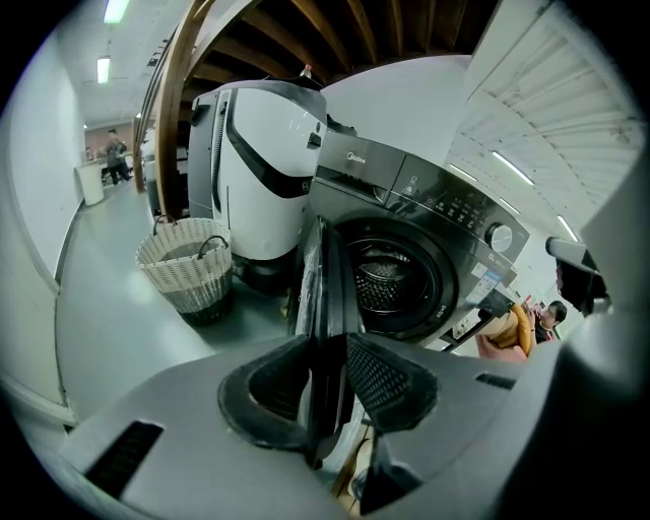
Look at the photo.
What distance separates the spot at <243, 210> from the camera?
61.8 centimeters
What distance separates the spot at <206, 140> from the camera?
48.1 centimeters
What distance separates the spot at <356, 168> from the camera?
32.2 centimeters
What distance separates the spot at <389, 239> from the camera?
37.5 centimeters
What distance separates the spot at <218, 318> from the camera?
68.4 centimeters
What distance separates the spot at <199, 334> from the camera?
60.5 centimeters
